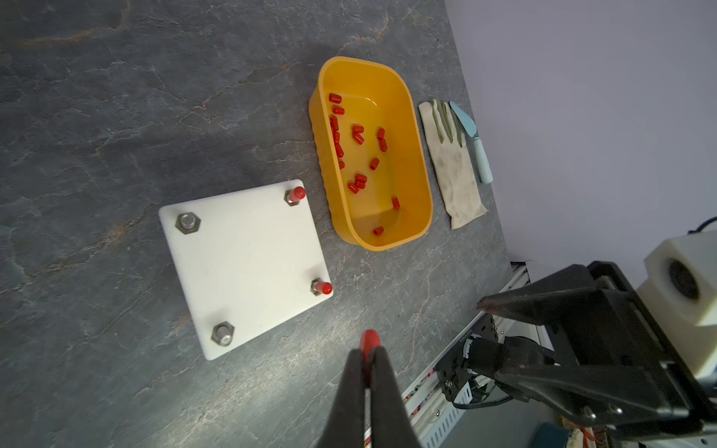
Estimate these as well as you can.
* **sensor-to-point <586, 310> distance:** 16.9 cm
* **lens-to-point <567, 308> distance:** 17.5 cm
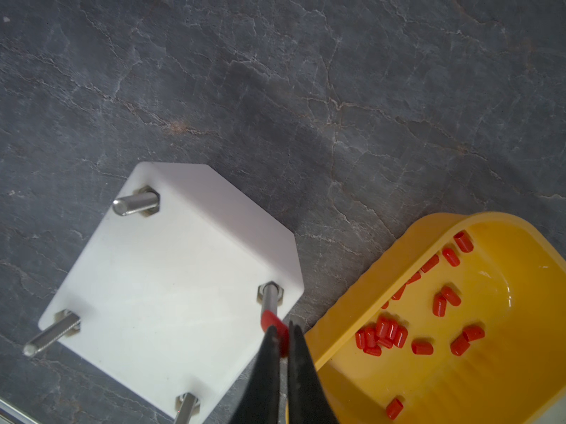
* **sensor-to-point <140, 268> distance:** 12.6 cm
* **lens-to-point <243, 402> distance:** 6.4 cm
